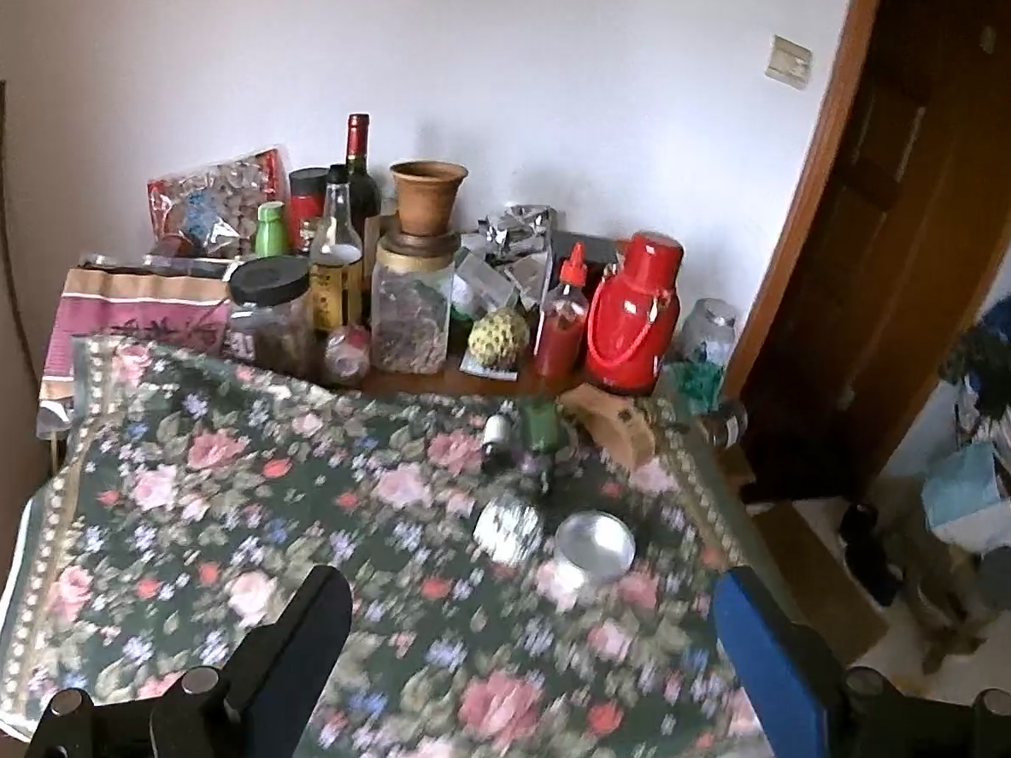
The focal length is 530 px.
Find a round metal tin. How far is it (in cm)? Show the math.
Pixel: (593, 548)
Endpoints: (565, 518), (629, 568)
Span in pixels = sqrt((629 - 565)**2 + (568 - 518)**2) = 81 px
Actual span ~ 7.4 cm
Distance = focal length * actual span / span in pixels = 530 * 7.4 / 81 = 48.4 cm
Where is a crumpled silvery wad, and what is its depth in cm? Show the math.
Pixel: (506, 529)
Endpoints: (483, 508), (533, 550)
Span in pixels = sqrt((533 - 483)**2 + (550 - 508)**2) = 65 px
Actual span ~ 5.6 cm
Distance = focal length * actual span / span in pixels = 530 * 5.6 / 65 = 45.7 cm
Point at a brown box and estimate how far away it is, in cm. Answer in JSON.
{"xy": [621, 422], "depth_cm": 55.7}
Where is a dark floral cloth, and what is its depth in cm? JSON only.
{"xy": [207, 533], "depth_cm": 40.7}
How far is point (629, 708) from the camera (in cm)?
35.6
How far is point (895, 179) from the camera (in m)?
1.261
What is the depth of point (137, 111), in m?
0.542
